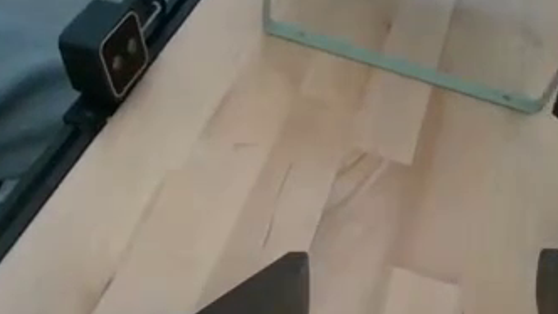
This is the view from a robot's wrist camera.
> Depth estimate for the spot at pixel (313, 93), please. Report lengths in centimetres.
Approximately 40.7 centimetres.
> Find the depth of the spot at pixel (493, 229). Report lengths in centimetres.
Maybe 34.2 centimetres.
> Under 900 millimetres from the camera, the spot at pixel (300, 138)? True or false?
True
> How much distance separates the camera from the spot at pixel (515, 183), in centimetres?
I'd estimate 36.5 centimetres.
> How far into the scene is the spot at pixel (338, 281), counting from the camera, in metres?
Approximately 0.315 metres.
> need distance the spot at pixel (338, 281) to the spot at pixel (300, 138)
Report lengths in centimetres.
It comes to 10.9 centimetres.
